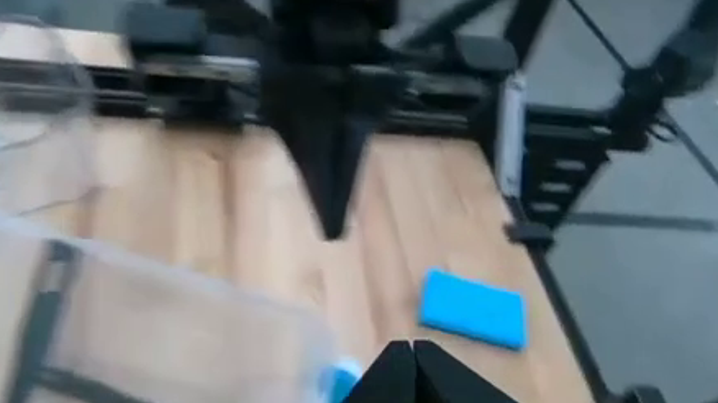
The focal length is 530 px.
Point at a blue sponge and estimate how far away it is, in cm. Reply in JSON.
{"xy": [472, 310], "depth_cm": 51.8}
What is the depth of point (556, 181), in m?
0.80
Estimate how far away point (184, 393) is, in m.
0.42
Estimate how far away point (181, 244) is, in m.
0.51
